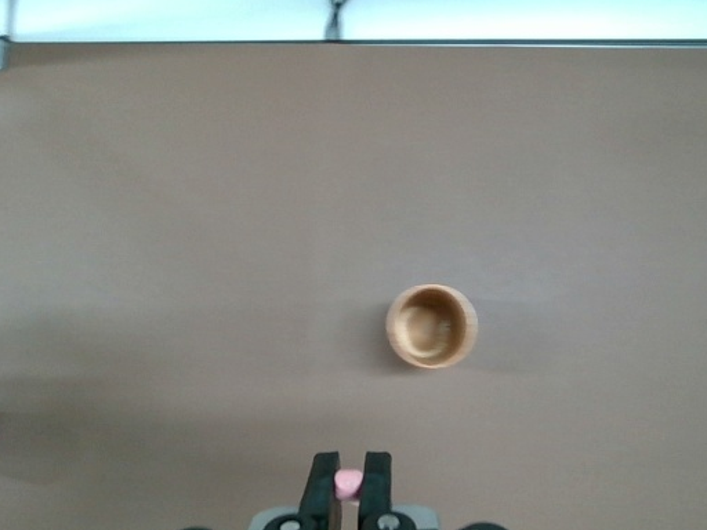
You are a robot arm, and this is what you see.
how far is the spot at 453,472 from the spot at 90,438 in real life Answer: 17.0 inches.
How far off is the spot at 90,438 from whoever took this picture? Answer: 25.3 inches.
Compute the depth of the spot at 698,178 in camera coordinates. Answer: 24.6 inches.
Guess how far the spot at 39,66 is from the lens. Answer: 28.0 inches.
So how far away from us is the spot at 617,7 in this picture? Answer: 25.9 inches.
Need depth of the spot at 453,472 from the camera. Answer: 23.8 inches.
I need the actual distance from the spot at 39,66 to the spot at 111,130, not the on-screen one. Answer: 5.1 inches.
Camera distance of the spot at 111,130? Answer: 27.3 inches.
